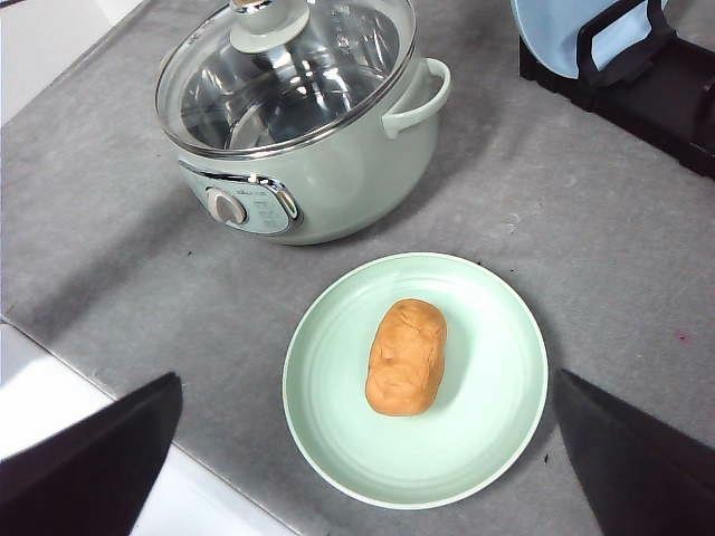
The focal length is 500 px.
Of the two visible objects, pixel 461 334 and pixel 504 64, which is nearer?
pixel 461 334

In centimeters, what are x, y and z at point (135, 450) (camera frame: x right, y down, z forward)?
(-4.4, 3.5, 9.7)

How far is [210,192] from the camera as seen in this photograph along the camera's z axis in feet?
1.375

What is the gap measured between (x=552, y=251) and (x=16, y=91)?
82.1 cm

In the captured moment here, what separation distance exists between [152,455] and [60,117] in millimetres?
801

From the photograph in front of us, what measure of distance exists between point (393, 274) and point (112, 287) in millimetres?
306

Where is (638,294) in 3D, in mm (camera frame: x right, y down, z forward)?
(208, 21, 390)

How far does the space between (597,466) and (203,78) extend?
1.596ft

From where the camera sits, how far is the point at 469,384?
1.239 ft

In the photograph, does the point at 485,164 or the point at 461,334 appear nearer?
the point at 461,334

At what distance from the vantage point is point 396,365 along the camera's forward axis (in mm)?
349

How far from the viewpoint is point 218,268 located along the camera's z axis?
0.508 meters

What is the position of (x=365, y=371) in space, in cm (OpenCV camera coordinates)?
(-0.1, 8.4, 40.4)

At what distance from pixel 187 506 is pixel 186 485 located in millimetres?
16

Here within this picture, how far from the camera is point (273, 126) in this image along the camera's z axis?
1.703 feet

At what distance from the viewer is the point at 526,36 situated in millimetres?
458

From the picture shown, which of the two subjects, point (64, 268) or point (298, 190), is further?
point (64, 268)

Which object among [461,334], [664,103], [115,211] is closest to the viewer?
[461,334]

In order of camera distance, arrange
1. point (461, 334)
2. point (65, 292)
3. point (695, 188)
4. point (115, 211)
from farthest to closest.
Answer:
point (115, 211)
point (65, 292)
point (695, 188)
point (461, 334)

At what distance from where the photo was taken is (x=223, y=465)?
0.397m

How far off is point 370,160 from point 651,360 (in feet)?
0.836

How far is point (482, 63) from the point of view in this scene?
0.578m

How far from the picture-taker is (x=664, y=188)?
434 millimetres
